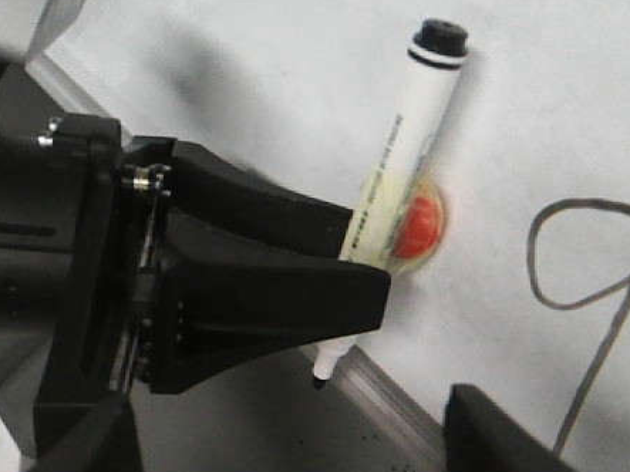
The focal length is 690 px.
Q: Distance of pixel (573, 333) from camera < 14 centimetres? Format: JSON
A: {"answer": false}
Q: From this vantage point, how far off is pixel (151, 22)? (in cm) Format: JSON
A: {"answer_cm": 32.9}
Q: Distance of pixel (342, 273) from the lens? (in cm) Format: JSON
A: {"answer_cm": 20.2}
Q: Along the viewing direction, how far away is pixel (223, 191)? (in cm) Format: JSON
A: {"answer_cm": 22.8}
